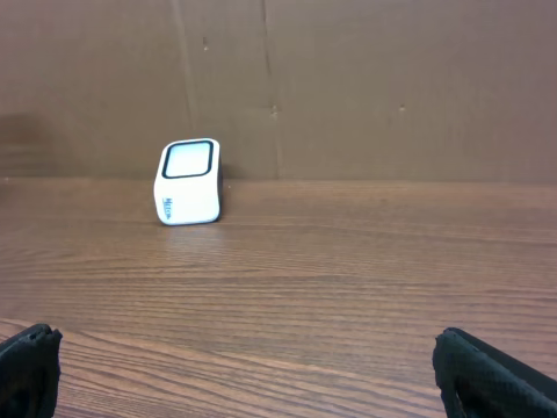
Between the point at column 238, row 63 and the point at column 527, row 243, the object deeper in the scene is the point at column 238, row 63.
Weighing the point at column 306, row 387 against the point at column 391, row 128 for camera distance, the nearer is the point at column 306, row 387.
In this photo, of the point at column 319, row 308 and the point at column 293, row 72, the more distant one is the point at column 293, row 72.
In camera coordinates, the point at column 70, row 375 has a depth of 31 cm.
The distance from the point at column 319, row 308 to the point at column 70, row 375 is 23 cm.
